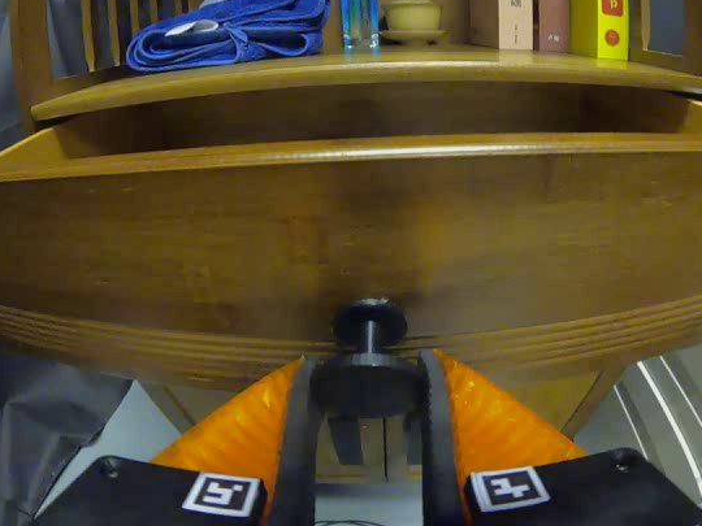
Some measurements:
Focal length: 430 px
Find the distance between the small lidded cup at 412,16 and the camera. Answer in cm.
Around 43.2 centimeters.

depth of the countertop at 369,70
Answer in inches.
About 9.1 inches.

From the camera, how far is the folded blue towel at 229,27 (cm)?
I'd estimate 29.5 centimeters.

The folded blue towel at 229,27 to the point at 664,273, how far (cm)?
Straight line: 36.9 centimeters.

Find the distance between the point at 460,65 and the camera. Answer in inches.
Depth: 8.9 inches.

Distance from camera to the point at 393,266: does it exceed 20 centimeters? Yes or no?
no

